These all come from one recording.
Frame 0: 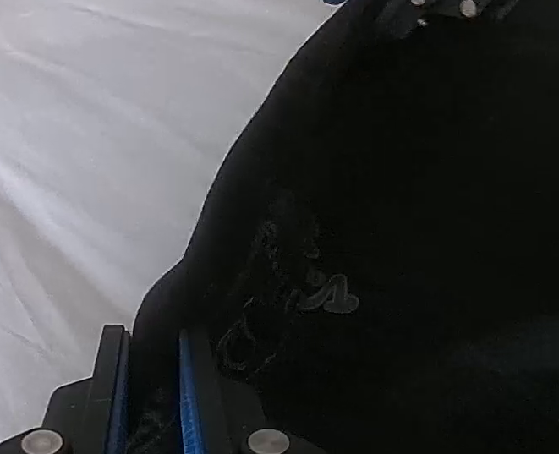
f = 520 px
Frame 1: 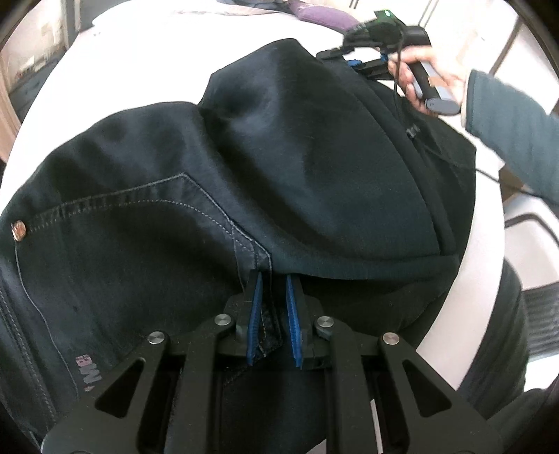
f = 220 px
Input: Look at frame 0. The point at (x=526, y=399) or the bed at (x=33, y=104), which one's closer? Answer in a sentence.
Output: Looking at the bed at (x=33, y=104) and the point at (x=526, y=399), the camera sits closer to the point at (x=526, y=399).
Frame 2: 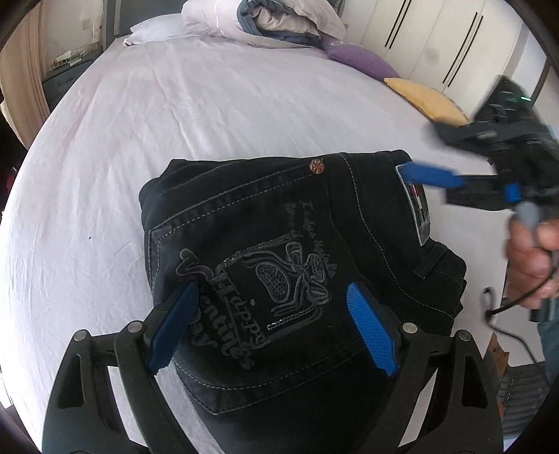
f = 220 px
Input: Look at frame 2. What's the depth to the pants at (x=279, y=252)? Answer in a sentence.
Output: From the lens, the pants at (x=279, y=252) are about 12 centimeters away.
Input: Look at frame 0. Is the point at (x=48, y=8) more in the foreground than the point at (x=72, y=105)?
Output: no
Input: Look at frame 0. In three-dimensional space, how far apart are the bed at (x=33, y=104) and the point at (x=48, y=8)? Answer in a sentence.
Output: Between the bed at (x=33, y=104) and the point at (x=48, y=8), the distance is 20 centimeters.
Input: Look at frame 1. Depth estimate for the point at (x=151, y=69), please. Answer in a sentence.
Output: The distance between the lens and the point at (x=151, y=69) is 33 centimeters.
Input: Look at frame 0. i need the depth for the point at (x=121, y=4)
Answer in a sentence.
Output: The range from the camera to the point at (x=121, y=4) is 52 centimeters.
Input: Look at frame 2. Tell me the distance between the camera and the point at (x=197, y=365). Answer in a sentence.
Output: The camera sees the point at (x=197, y=365) at a depth of 9 centimeters.
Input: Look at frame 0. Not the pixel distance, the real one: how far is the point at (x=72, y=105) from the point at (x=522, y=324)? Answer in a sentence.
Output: The point at (x=522, y=324) lies at a distance from the point at (x=72, y=105) of about 39 centimeters.
